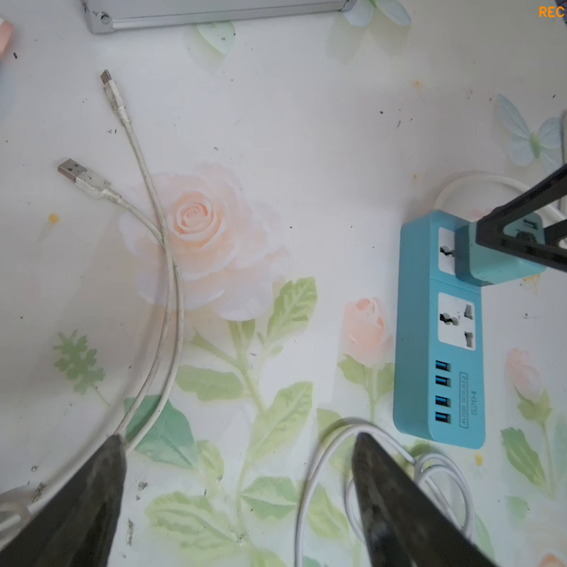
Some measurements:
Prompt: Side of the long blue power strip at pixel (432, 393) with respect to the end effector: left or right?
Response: right

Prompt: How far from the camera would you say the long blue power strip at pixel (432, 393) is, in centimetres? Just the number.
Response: 21

